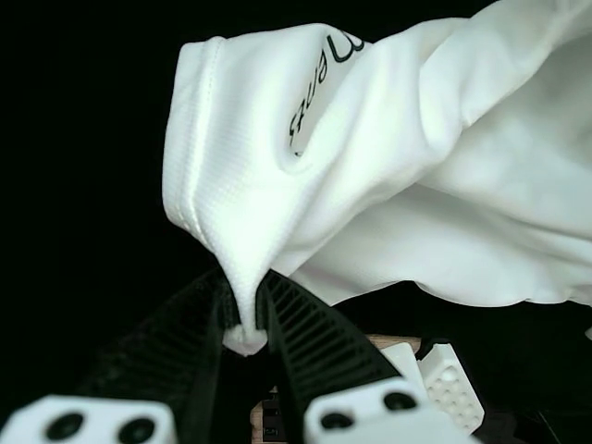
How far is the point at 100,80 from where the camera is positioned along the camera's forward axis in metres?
0.212

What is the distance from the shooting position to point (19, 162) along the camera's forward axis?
0.233 meters

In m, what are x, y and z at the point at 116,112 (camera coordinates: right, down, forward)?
(-0.087, -0.053, 0.216)

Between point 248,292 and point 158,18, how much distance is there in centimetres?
14.6

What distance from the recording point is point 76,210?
238 millimetres

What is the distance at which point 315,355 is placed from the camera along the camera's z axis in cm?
9.2

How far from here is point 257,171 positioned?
0.123m

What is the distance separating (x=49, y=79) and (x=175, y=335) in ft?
0.592

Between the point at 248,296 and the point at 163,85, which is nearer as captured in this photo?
the point at 248,296

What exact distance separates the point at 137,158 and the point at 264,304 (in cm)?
14.1

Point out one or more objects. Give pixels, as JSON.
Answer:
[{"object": "white shirt", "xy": [370, 157]}]

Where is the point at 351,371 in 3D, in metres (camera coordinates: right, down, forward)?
(0.014, 0.032, 0.087)

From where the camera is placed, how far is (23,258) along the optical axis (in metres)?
0.253

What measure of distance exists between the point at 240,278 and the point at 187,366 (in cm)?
3.5

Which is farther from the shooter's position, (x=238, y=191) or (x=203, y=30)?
(x=203, y=30)

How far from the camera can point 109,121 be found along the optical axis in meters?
0.218

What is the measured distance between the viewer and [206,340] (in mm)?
98

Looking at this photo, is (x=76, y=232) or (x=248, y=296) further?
(x=76, y=232)
